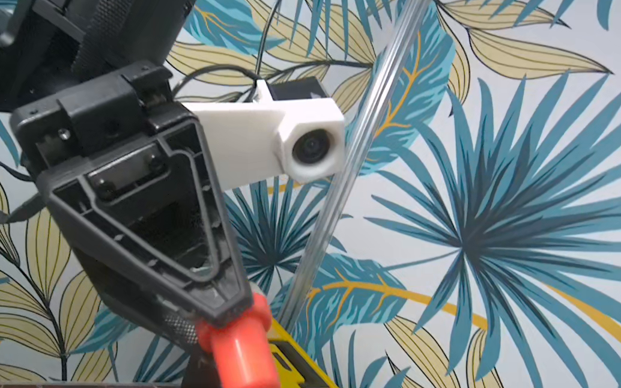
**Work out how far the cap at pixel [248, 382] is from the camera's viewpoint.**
117 millimetres

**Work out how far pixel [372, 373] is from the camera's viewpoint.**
761 millimetres

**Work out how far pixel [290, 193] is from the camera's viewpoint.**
867 millimetres

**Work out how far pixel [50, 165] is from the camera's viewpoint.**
147 millimetres

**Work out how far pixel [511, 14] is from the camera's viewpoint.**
751 millimetres

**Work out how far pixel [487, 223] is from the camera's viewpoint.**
686 millimetres

